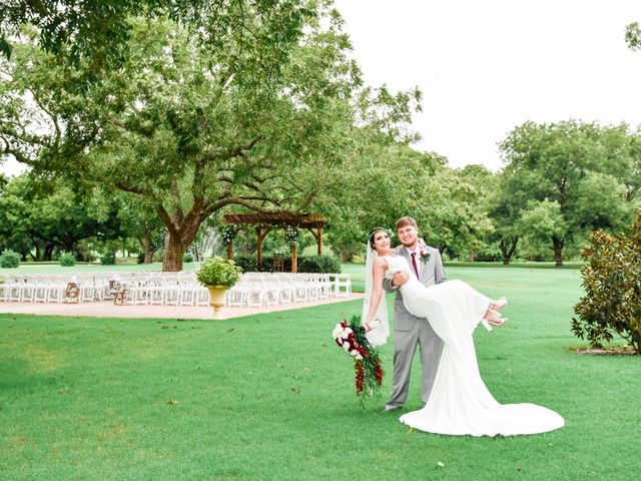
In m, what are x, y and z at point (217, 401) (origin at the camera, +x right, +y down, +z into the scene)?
(-1.13, 1.76, 6.64)

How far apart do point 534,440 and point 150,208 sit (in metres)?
23.9

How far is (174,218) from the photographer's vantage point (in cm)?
2481

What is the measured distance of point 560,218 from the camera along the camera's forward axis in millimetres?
57562

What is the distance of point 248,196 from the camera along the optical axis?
23938 mm

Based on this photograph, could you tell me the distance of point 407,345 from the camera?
5969 mm

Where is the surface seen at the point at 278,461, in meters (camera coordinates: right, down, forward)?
(-0.32, 1.69, 4.64)

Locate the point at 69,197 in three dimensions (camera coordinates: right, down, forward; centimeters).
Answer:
(-1157, -196, 2792)

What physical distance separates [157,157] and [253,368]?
997cm

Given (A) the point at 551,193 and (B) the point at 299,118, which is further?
(A) the point at 551,193

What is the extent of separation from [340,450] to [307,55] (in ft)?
43.4

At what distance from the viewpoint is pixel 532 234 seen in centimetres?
5712

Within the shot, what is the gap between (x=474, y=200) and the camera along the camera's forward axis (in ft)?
193

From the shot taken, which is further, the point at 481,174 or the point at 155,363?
the point at 481,174

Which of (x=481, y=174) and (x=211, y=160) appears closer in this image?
(x=211, y=160)

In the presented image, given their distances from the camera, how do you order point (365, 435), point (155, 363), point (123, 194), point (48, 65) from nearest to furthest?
1. point (365, 435)
2. point (155, 363)
3. point (48, 65)
4. point (123, 194)

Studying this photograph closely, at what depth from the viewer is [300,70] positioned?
1583 cm

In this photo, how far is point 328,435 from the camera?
5.35m

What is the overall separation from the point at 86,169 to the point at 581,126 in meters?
60.8

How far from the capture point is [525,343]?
36.7 feet

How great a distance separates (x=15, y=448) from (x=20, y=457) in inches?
10.8

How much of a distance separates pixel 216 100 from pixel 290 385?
34.8 feet

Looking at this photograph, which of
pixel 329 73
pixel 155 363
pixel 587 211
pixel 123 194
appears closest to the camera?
pixel 155 363
